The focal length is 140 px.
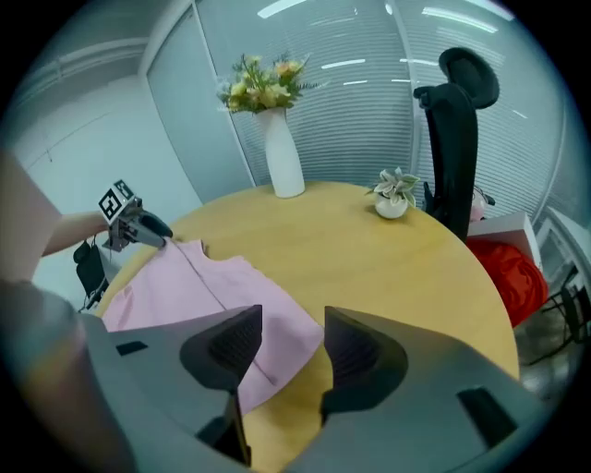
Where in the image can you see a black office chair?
(457, 139)

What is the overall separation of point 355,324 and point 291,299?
0.100 meters

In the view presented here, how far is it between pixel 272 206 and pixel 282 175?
90mm

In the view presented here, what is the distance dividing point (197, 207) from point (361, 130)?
1.969 meters

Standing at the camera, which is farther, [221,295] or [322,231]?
[322,231]

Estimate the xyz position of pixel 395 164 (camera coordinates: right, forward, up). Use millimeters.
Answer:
(550, 584, 396)

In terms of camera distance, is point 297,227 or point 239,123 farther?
point 239,123

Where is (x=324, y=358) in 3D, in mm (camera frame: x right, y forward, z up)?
(31, 106, -113)

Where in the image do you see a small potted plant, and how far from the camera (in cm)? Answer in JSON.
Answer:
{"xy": [391, 202], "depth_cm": 19.1}

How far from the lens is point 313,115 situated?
23.35 inches

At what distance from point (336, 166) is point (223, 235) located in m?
0.740

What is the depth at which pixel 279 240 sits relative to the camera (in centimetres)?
25.2

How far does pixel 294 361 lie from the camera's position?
0.347 ft

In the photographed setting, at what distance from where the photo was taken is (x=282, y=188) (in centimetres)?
38.3

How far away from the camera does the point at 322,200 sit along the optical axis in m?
0.337

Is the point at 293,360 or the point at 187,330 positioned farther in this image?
the point at 293,360

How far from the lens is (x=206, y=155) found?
3.555 ft

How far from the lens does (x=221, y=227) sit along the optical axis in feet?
1.137

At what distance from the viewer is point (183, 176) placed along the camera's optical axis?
54.85 inches
